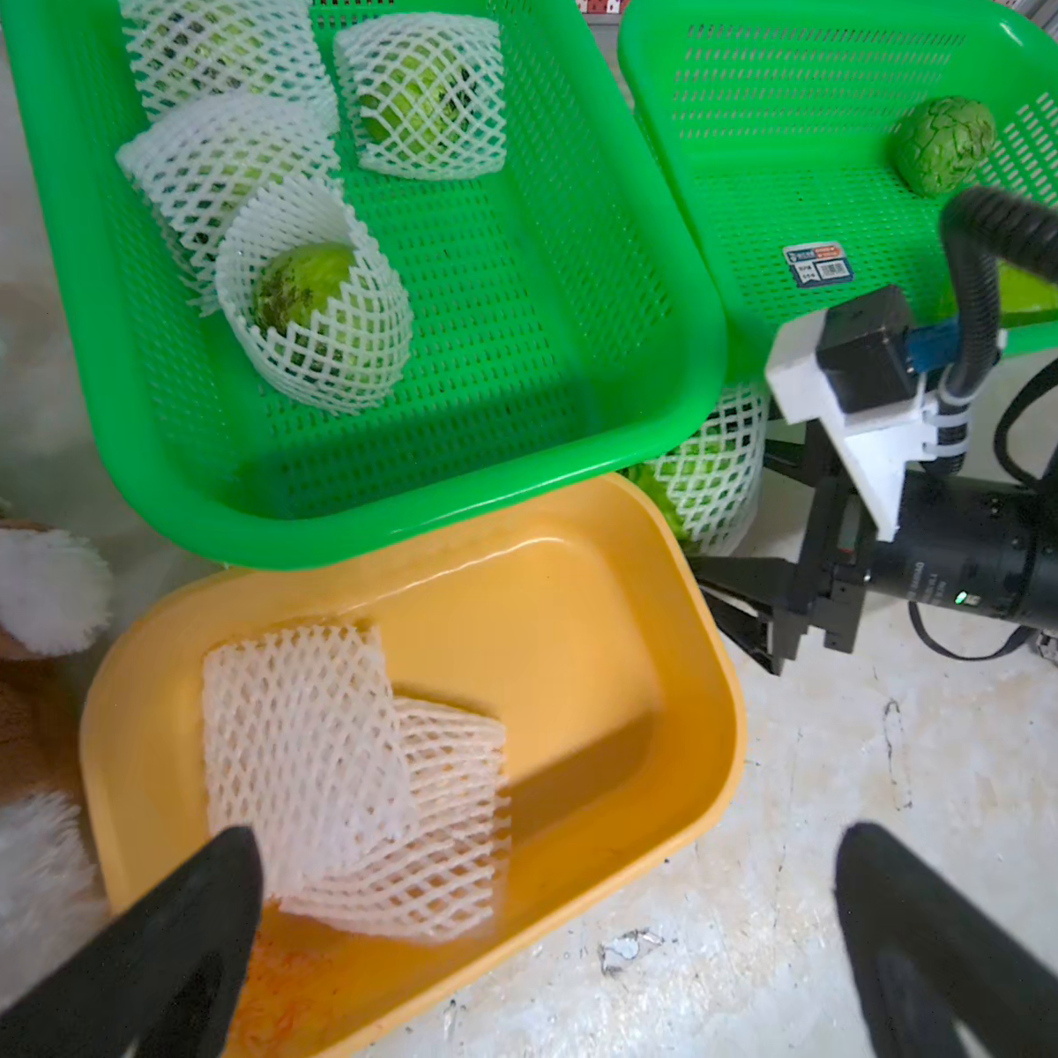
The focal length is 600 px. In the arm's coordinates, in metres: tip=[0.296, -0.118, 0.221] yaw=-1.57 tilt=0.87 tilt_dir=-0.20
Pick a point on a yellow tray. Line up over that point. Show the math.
Yellow tray: at (728, 696)
Going straight down, the gripper lands at: (454, 809)
Error right in the image ≈ 0.117 m
Error up in the image ≈ 0.043 m
Image right, in the arm's axes = (cos(yaw), sin(yaw)) = (cos(-1.57), sin(-1.57)) = (0.001, -1.000)
Image up, in the arm's axes = (-sin(yaw), cos(yaw)) = (1.000, 0.001)
Move = error right × image right + error up × image up = 0.117 × (0.001, -1.000) + 0.043 × (1.000, 0.001) = (0.043, -0.117) m
New position = tip + move = (0.296, -0.118) + (0.043, -0.117) = (0.339, -0.235) m
Distance to move = √(0.043² + (-0.117)²) = 0.125 m
Lined up already (within 0.02 m)? 0.125 ≥ 0.02, so no
